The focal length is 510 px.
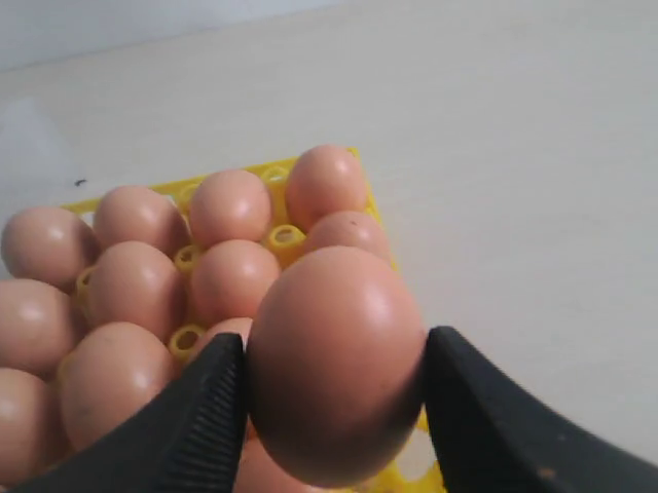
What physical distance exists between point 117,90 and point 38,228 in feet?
0.841

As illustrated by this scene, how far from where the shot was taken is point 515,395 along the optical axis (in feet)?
0.280

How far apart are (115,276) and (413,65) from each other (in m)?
0.314

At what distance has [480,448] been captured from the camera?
0.083m

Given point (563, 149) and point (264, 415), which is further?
point (563, 149)

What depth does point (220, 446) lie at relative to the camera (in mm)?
96

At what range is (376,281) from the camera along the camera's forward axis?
10.7cm

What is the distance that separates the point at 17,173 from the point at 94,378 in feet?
0.902

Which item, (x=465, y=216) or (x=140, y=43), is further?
(x=140, y=43)

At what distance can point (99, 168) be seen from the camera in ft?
1.269

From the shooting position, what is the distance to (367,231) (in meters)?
0.216

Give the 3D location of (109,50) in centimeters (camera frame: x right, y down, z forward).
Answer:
(-21.9, -17.8, 51.4)

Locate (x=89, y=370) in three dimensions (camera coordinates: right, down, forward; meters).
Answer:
(-0.086, 0.052, 0.185)

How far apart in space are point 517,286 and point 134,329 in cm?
19.6

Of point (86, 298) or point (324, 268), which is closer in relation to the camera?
point (324, 268)

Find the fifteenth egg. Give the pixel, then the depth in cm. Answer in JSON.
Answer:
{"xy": [335, 338], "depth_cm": 9.9}

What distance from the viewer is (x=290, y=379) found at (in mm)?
100

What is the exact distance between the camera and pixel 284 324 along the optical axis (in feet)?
0.339
